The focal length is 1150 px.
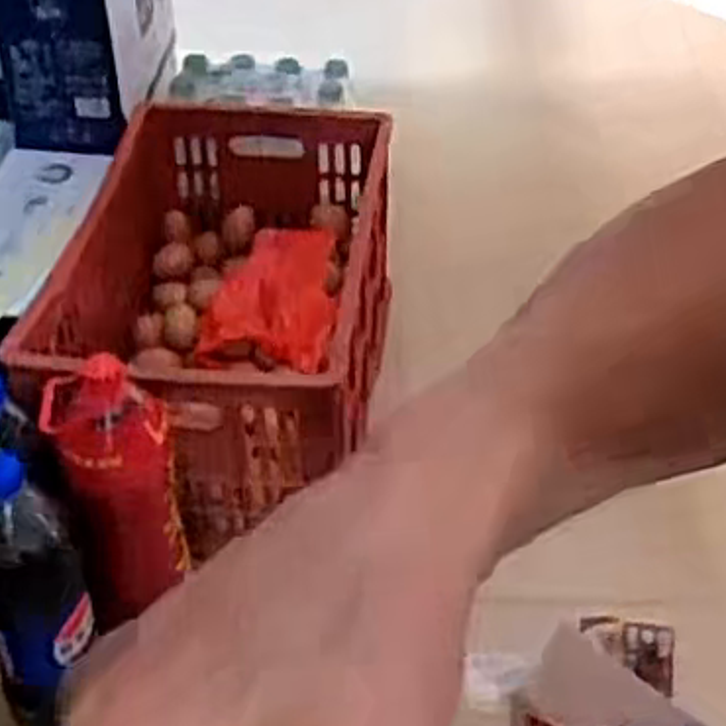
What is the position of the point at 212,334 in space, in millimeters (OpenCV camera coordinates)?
(-163, -31, 1254)

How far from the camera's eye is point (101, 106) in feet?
3.964

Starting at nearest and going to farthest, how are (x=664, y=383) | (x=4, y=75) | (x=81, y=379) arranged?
(x=664, y=383) < (x=81, y=379) < (x=4, y=75)

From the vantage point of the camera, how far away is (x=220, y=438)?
1.051 m

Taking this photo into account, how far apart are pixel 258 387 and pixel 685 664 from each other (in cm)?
49.8

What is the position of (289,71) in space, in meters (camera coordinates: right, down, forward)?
(-0.086, -0.340, 1.327)

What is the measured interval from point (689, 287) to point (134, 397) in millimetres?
674

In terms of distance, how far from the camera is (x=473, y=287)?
5.436 feet

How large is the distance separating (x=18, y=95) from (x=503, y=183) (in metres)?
0.639

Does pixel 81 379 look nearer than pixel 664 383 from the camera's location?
No

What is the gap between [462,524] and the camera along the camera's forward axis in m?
0.257

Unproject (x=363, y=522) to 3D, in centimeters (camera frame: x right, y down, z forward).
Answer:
(0.0, 3.5, 25.5)

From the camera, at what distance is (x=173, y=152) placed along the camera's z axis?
1.296 meters

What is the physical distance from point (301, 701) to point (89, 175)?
3.507 feet

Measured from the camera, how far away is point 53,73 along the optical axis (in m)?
1.164

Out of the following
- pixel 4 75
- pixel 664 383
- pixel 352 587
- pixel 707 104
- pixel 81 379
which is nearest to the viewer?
pixel 352 587

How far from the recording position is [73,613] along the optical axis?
939 mm

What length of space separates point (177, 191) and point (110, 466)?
1.648 feet

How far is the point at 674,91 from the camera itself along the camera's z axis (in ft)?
4.991

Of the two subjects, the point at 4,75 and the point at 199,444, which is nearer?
the point at 199,444

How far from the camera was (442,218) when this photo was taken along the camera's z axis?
1.534 meters

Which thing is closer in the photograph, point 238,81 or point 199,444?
point 199,444

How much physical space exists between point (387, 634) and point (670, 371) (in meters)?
0.131
